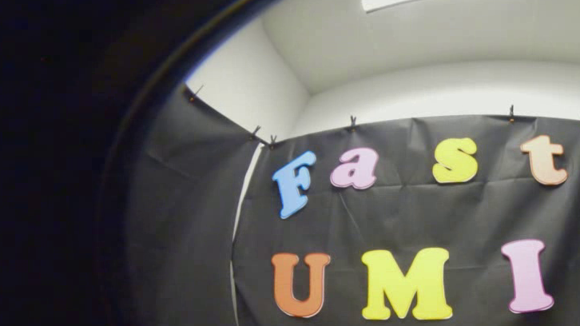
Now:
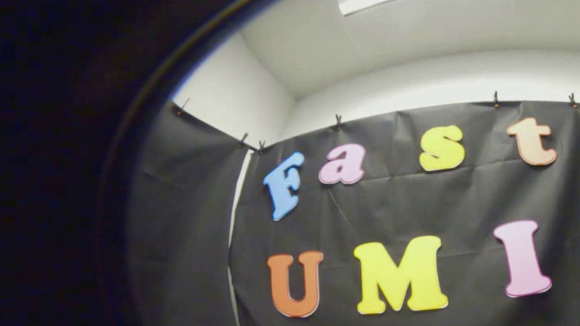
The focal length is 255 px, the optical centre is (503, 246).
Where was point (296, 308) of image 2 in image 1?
[299, 309]
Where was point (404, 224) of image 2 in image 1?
[413, 233]
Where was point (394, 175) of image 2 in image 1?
[406, 184]
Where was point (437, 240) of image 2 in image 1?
[445, 253]
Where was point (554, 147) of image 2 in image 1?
[565, 167]
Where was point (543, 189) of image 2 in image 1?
[552, 209]
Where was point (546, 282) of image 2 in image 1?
[548, 300]
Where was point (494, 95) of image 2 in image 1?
[511, 109]
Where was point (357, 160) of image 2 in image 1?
[370, 165]
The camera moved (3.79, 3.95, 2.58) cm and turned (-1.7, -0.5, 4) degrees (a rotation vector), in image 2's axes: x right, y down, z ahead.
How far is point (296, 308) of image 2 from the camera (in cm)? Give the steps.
Match in image 1: (299, 309)
Lens distortion: too large to triangulate
Depth ~ 75.5 cm
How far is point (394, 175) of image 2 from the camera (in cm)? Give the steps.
Match in image 1: (406, 184)
Lens distortion: too large to triangulate
Depth ~ 96.8 cm
